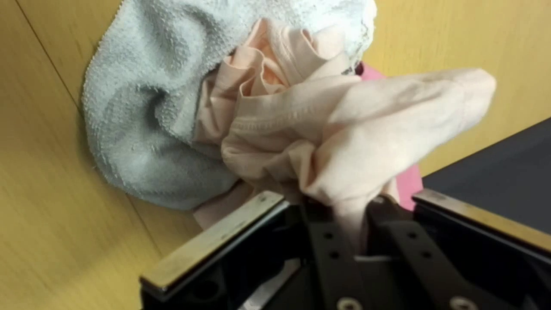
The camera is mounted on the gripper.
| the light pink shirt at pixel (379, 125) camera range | 12.4 cm |
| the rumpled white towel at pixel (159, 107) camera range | 24.8 cm |
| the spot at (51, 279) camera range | 31.8 cm |
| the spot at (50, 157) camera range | 26.0 cm |
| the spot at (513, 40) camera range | 41.9 cm |
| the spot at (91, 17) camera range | 22.5 cm |
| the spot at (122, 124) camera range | 25.0 cm |
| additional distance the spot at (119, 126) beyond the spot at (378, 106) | 11.6 cm |
